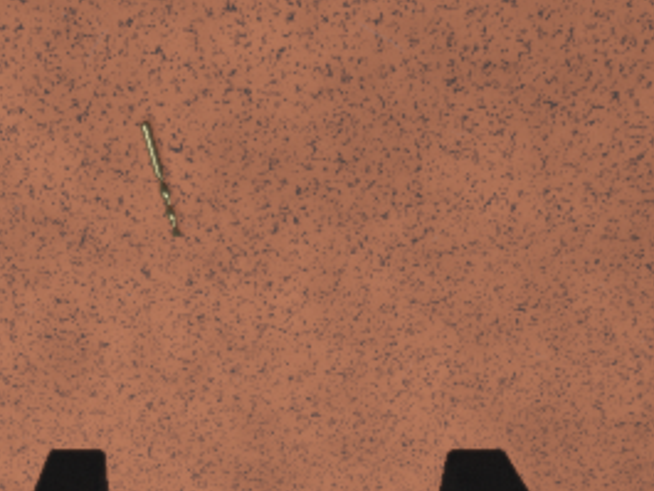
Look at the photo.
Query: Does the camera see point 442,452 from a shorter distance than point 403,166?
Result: No
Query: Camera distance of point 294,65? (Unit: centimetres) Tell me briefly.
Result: 40.0 cm from the camera.
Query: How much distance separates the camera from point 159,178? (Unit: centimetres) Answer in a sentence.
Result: It's 40.8 cm away.
